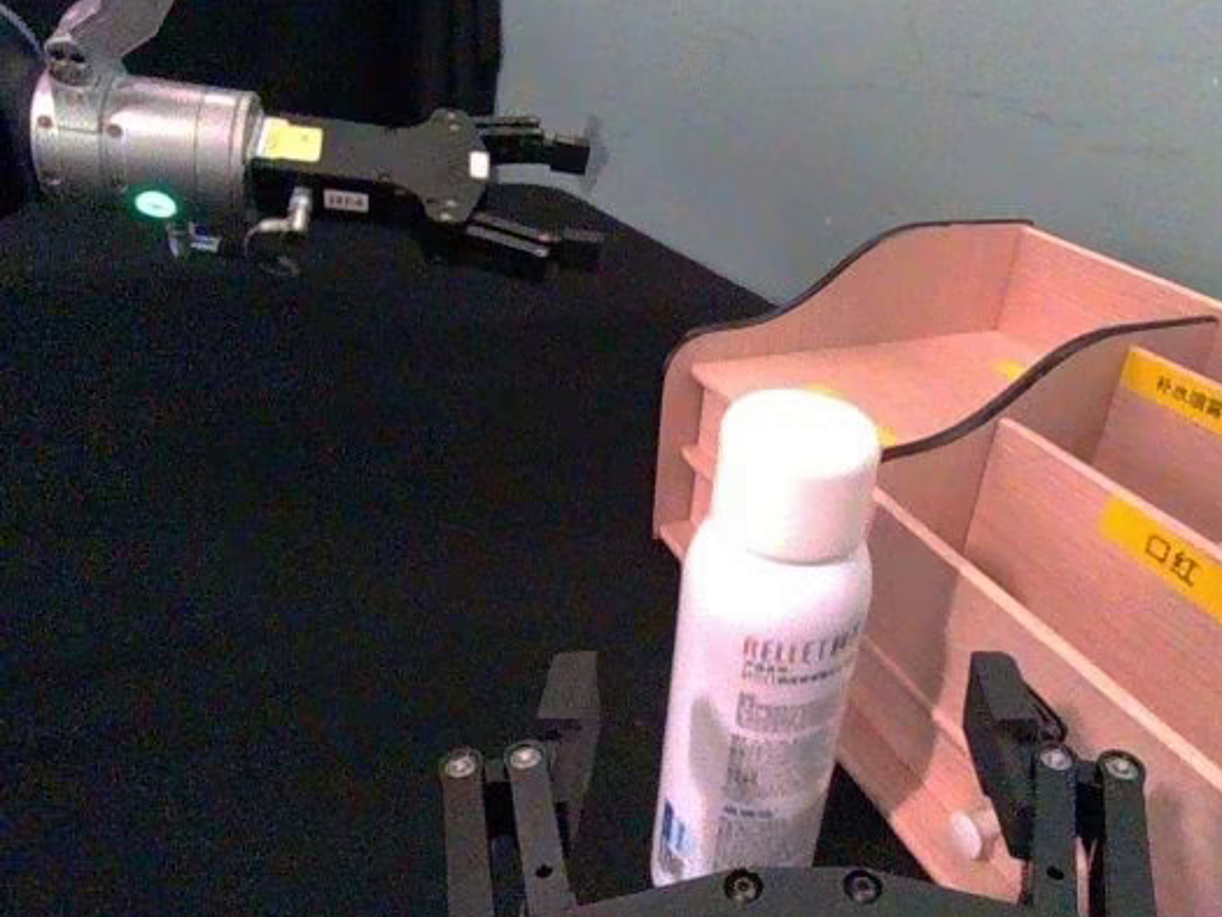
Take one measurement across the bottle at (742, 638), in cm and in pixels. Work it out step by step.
Real span ≈ 4.2 cm
Endpoints: (677, 632), (855, 651)
Span in the image = √((855 - 677)² + (651 - 632)²) = 179 px
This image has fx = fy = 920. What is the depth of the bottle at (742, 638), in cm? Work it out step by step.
Distance from the camera = focal length × real span / span in the image = 920 × 4.2 / 179 = 21.6 cm
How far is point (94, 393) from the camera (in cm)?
45.9
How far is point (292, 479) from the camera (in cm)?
41.2
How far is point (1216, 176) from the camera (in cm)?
43.2
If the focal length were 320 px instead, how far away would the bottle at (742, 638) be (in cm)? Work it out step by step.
Distance from the camera = focal length × real span / span in the image = 320 × 4.2 / 179 = 7.5 cm
